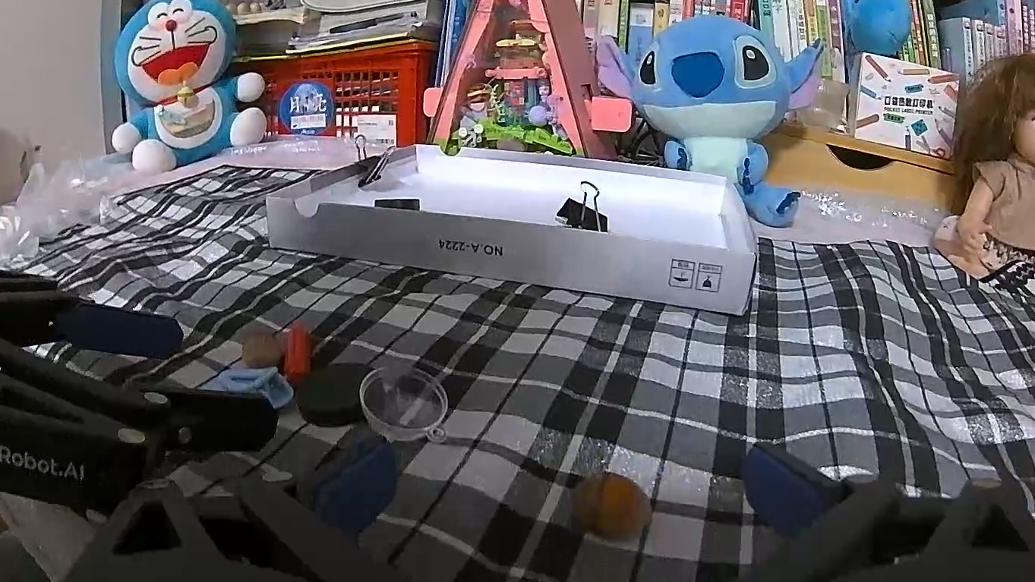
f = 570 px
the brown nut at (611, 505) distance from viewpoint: 15.4 cm
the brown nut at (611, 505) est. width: 2.4 cm
